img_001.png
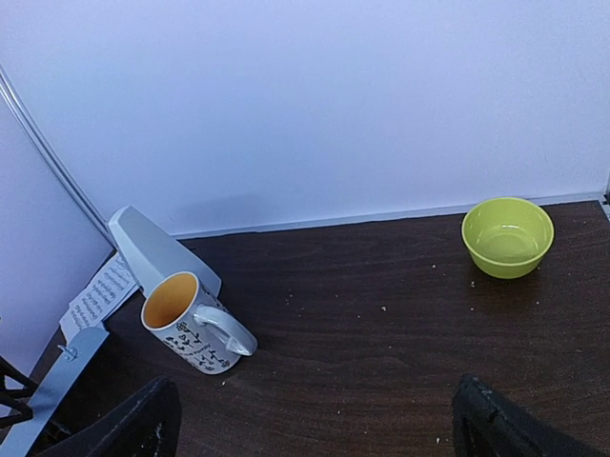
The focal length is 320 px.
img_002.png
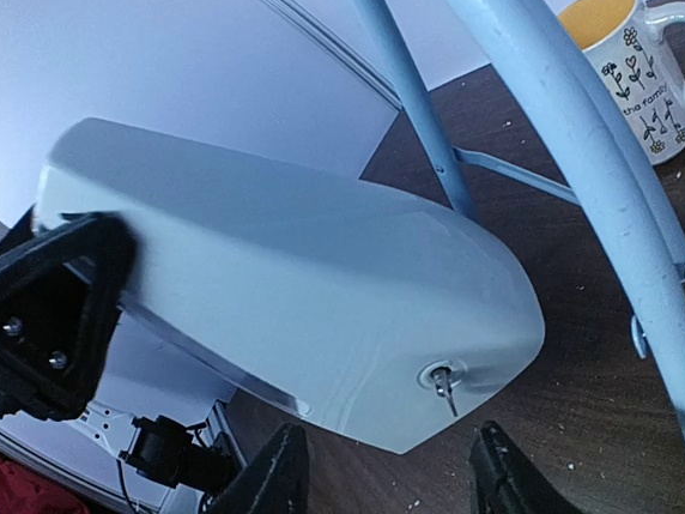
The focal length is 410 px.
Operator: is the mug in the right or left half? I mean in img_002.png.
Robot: Right
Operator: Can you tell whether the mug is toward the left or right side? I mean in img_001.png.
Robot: Left
